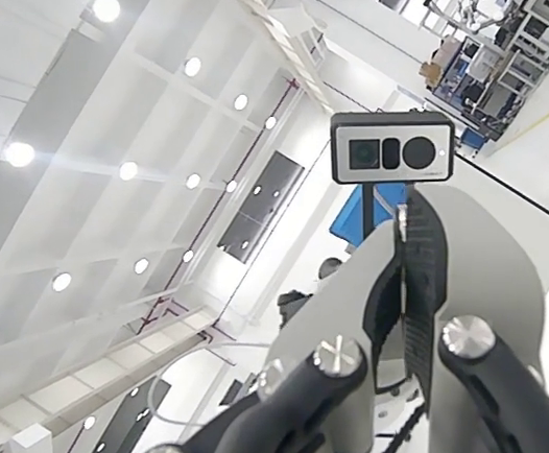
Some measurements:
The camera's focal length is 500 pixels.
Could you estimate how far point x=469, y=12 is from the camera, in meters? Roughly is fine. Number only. 5.92
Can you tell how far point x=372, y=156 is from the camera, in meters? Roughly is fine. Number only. 0.26
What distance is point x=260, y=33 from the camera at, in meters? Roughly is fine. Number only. 5.96
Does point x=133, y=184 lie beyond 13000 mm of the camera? No
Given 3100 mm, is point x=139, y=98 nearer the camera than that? No
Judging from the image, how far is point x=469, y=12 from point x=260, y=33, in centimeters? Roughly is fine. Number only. 258
